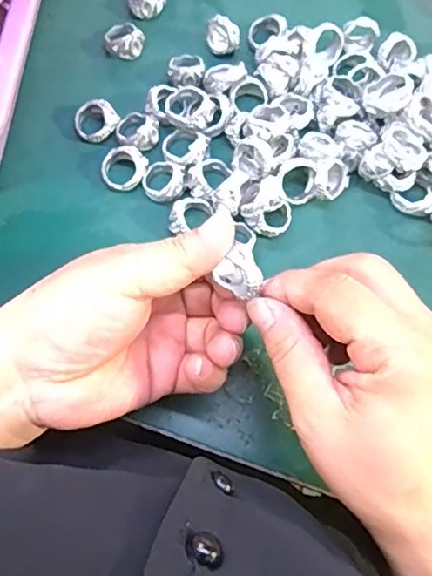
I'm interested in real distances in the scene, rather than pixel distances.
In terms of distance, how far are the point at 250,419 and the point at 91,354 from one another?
0.371ft

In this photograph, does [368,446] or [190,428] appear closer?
[368,446]

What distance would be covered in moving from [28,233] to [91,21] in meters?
0.170

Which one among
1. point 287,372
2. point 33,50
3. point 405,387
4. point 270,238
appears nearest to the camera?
point 405,387

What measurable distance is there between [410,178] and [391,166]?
17 mm

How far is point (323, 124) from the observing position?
33.3cm

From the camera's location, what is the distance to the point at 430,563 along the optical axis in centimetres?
19.9

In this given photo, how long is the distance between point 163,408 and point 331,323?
0.402ft

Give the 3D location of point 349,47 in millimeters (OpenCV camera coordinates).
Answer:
(92, -166, 364)

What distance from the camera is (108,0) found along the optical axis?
38.1 centimetres

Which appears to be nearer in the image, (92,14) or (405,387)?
(405,387)

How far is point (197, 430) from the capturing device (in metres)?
0.289

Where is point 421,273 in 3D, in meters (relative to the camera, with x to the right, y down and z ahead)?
(0.121, -0.009, 0.319)

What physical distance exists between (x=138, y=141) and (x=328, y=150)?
11.5 centimetres

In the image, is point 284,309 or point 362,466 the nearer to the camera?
point 362,466

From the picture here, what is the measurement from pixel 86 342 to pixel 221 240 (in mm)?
66

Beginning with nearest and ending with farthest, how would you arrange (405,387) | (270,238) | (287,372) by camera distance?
(405,387) → (287,372) → (270,238)

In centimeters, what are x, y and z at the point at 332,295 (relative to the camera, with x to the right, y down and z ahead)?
(4.4, 0.3, 20.5)

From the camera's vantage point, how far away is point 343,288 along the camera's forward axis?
0.204 m

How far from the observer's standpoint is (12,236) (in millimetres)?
321

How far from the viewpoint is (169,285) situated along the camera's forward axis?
0.217 meters

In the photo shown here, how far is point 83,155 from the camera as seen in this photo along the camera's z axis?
0.339 metres

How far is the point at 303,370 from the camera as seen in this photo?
214mm
